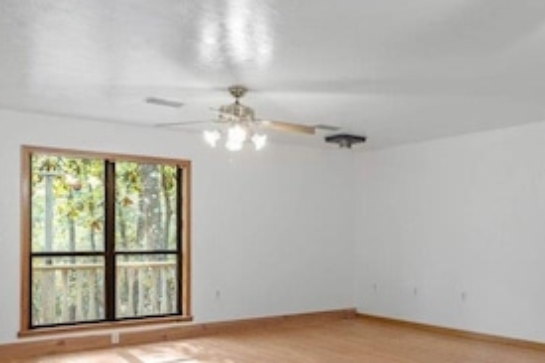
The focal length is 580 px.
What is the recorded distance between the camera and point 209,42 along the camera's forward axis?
12.5 feet

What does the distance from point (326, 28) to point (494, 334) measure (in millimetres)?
4532

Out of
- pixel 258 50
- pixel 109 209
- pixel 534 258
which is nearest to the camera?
pixel 258 50

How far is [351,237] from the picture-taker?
8.69 metres

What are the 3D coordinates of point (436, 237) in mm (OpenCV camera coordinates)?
(2163, 725, 7277)

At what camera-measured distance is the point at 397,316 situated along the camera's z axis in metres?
7.81

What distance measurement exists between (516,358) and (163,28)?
4486 millimetres

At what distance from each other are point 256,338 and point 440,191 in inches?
116

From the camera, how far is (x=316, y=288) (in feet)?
27.1

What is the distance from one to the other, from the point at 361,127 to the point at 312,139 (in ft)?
3.82

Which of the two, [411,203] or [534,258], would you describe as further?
[411,203]

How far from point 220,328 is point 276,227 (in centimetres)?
153

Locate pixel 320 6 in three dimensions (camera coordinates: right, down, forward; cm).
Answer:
(27, -92, 312)

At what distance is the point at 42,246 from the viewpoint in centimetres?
679

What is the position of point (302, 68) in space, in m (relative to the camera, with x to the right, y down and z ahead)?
(0.25, -0.82, 4.32)

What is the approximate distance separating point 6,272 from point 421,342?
4.44 meters

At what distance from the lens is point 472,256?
266 inches

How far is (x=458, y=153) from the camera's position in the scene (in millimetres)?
7045

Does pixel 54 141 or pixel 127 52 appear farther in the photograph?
pixel 54 141

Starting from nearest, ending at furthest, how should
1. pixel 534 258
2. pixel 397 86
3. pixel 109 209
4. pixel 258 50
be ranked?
1. pixel 258 50
2. pixel 397 86
3. pixel 534 258
4. pixel 109 209

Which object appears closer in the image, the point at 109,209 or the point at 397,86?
the point at 397,86

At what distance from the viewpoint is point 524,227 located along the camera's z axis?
6124 millimetres

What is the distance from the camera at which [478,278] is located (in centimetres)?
663
